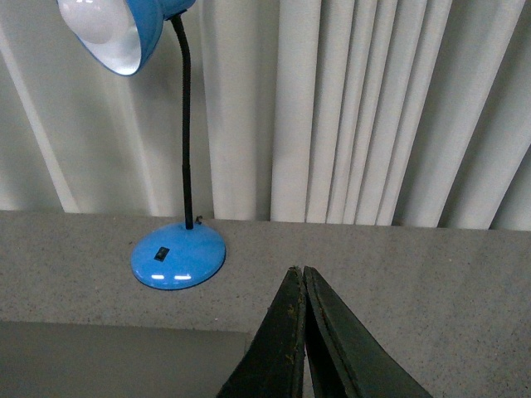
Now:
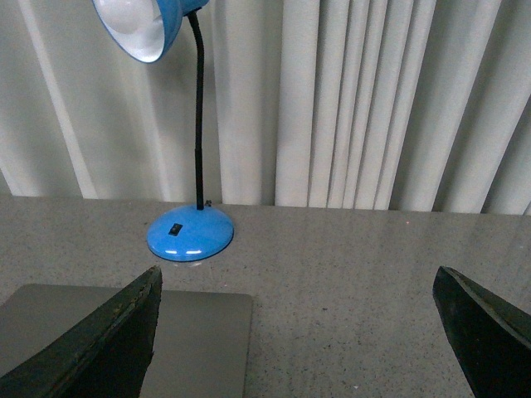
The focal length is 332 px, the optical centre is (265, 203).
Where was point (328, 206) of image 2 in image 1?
[327, 221]
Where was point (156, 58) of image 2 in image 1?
[134, 70]
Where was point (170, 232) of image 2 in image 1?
[156, 257]
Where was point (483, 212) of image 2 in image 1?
[492, 228]
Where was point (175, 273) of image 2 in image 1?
[161, 304]
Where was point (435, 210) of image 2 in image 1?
[441, 225]
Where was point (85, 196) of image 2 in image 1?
[65, 210]
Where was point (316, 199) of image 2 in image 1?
[315, 214]
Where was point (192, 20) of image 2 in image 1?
[175, 24]
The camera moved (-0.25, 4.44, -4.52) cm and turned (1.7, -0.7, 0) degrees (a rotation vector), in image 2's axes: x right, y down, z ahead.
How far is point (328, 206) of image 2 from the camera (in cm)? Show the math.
Same point in image 1: (327, 221)
Lens distortion: small
Corrected for the turn = (327, 221) rotated by (-1.7, 0.7, 0) degrees = (331, 231)
Shift in y = 231 - 206 = 25 px
Pixels from centre = 231 - 203 = 28 px
Depth = (focal length * move down - pixels from centre * move ahead) / shift = (332 * 4.44 - 28 * (-4.52)) / 25 = (1474.08 - (-126.56)) / 25 = 1600.64 / 25 = 64.0 cm
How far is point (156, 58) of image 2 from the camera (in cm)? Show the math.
Same point in image 1: (134, 70)
Lens distortion: small
Corrected for the turn = (134, 70) rotated by (-1.7, 0.7, 0) degrees = (140, 82)
Shift in y = 82 - 58 = 24 px
Pixels from centre = 82 - 203 = -121 px
Depth = (focal length * move down - pixels from centre * move ahead) / shift = (332 * 4.44 - (-121) * (-4.52)) / 24 = (1474.08 - 546.92) / 24 = 927.16 / 24 = 38.6 cm
